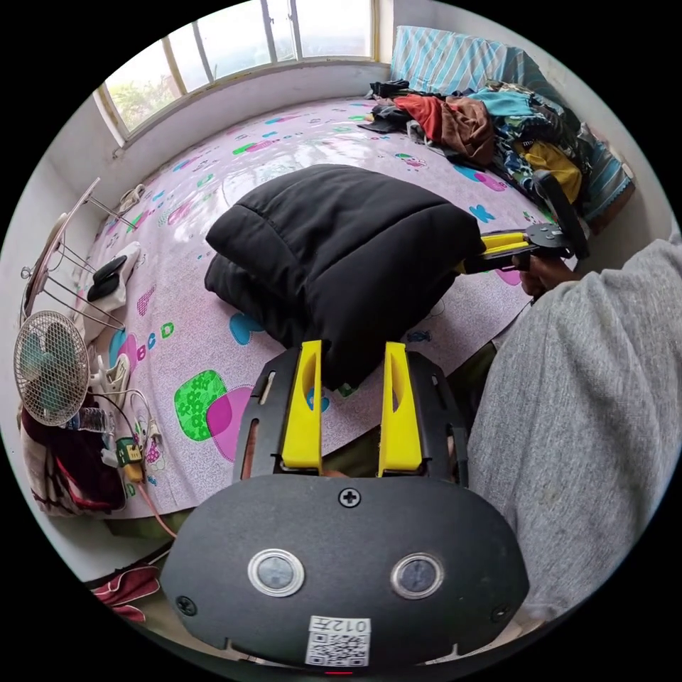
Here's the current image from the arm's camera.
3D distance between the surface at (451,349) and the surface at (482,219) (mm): 428
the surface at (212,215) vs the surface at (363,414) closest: surface at (363,414)
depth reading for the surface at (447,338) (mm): 335
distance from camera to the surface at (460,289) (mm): 356
